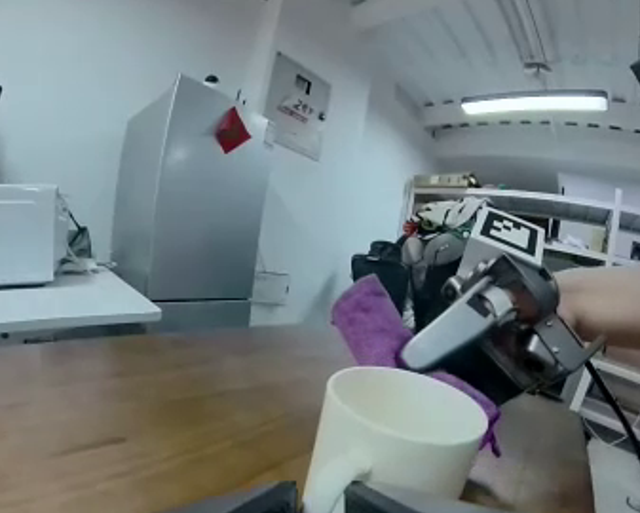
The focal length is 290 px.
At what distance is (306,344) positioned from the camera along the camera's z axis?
0.51 meters

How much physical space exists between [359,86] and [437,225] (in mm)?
1844

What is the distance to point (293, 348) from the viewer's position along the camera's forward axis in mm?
476

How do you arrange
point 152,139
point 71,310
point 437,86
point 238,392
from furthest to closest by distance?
point 437,86 → point 152,139 → point 71,310 → point 238,392

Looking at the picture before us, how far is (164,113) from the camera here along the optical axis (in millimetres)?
1041

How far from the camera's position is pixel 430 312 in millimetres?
1313

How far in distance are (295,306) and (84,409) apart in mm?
1931

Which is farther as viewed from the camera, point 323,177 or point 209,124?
point 323,177

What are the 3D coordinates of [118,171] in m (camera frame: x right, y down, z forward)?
(-1.010, -0.486, 1.339)

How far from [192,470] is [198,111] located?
1247 mm

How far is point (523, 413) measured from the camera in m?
0.33

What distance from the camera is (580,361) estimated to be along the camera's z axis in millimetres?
170

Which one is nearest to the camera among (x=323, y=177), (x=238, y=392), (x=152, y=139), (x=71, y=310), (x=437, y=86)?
(x=238, y=392)

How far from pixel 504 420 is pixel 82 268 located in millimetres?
1327

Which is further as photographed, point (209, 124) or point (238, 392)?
point (209, 124)

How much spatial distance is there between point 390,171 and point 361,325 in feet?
9.96

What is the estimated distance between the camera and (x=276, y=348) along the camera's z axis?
460mm

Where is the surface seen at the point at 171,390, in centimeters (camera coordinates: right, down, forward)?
(-16.3, 13.7, 26.4)

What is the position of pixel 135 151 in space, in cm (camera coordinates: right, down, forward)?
(-80.8, -51.4, 119.4)

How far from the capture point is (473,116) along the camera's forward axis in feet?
11.10

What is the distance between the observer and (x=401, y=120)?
311.6 cm

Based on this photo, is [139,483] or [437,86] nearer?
[139,483]

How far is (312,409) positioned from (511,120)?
420.8 centimetres
